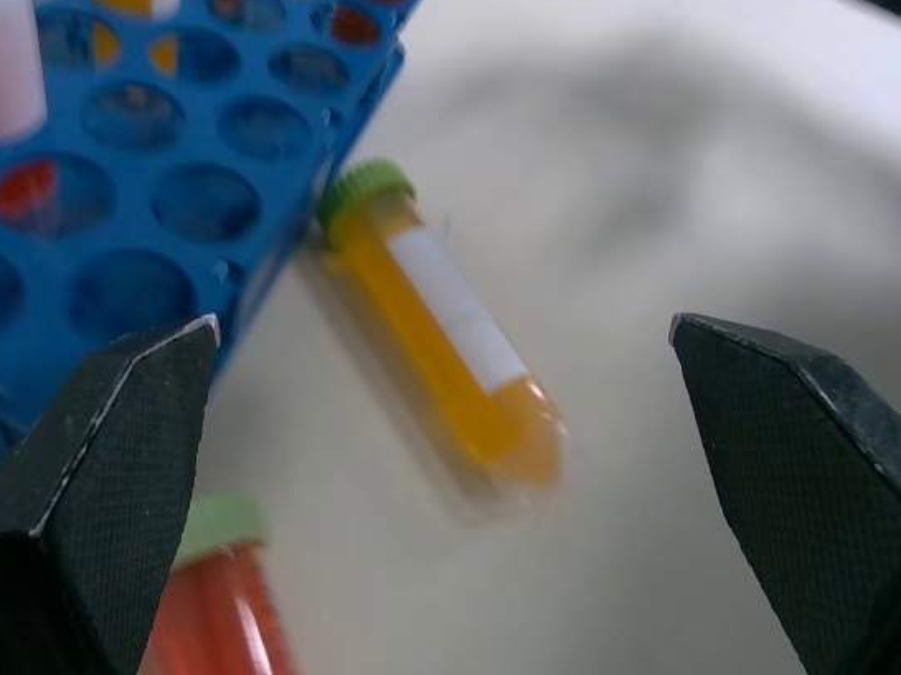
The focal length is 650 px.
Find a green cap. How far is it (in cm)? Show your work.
Position in the image: (373, 179)
Edges: (317, 219), (402, 171)
Span in pixels = √((402 - 317)² + (219 - 171)²) = 98 px
Physical span ≈ 3.3 cm
Distance = focal length · physical span / span in pixels = 650 · 3.3 / 98 = 21.9 cm
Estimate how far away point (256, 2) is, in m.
0.234
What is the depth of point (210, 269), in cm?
15.8
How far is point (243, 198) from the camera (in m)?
0.180
